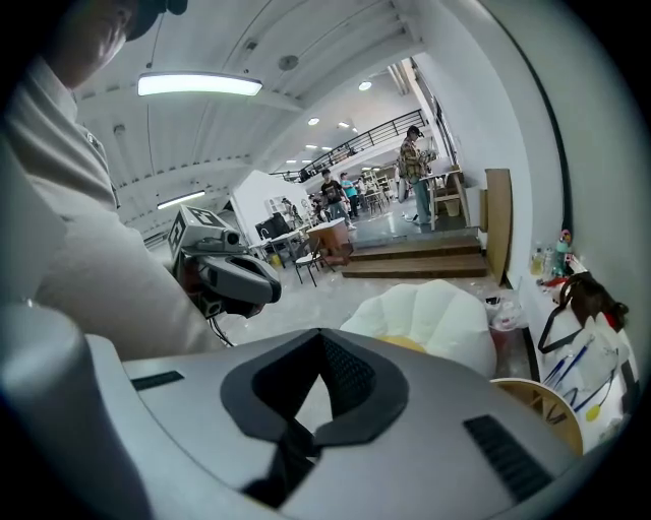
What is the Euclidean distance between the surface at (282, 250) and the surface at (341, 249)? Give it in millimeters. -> Estimated: 1913 millimeters.
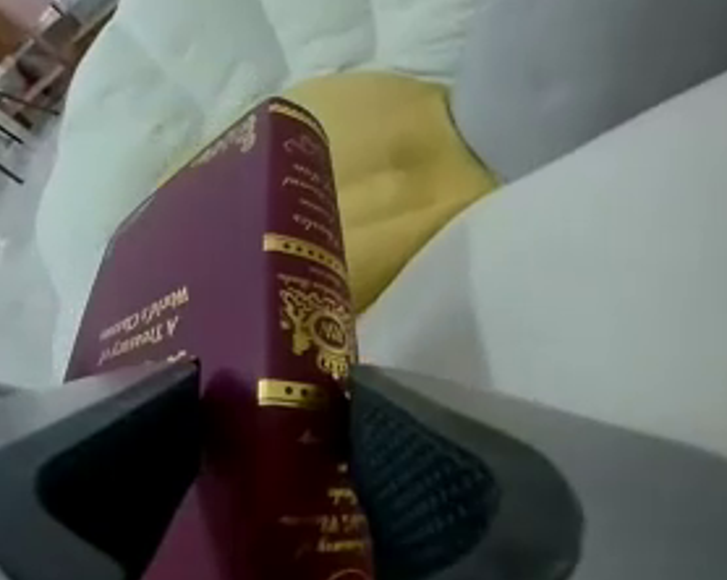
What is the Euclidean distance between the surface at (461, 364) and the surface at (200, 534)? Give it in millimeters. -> Estimated: 153 millimeters.
